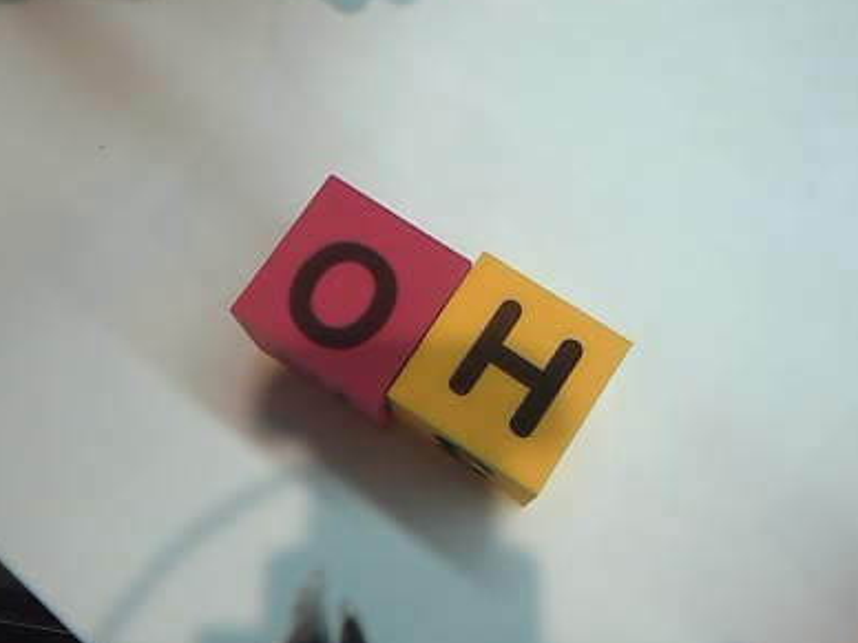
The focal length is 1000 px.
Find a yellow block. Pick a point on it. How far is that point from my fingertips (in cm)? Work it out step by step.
Where the fingertips would meet: pixel (332, 639), depth ≈ 9.6 cm
Yellow block: pixel (514, 363), depth ≈ 27.8 cm
Forward = object depth − fingertip depth = 27.8 − 9.6 = 18.2 cm
Right of the fingertips ≈ 3.3 cm
Down from the fingertips ≈ -0.5 cm
Distance = √(forward² + right² + down²) = √(18.2² + 3.3² + (-0.5)²) = 18.5 cm
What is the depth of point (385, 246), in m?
0.288
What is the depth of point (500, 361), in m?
0.278
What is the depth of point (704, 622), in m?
0.304
